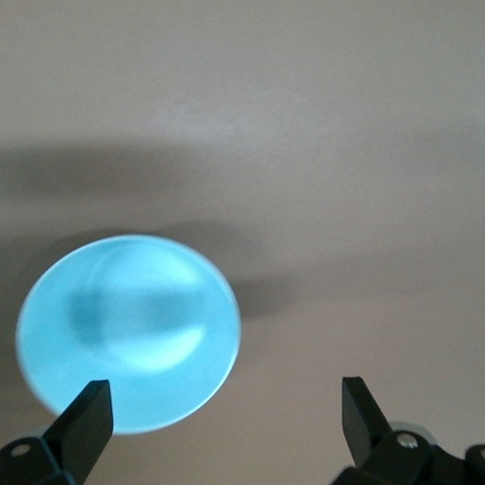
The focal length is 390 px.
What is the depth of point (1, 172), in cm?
22.4
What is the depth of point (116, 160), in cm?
23.5
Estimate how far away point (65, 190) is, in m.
0.23
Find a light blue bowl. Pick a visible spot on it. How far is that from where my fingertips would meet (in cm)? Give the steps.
Where the fingertips would meet: at (227, 386), depth ≈ 16.4 cm
Light blue bowl: at (136, 312), depth ≈ 25.8 cm
Ahead = object depth - fingertip depth = 25.8 - 16.4 = 9.4 cm
Right of the fingertips ≈ -6.6 cm
Down from the fingertips ≈ -1.4 cm
Straight-line distance = √(ahead² + right² + down²) = √(9.4² + (-6.6)² + (-1.4)²) = 11.6 cm
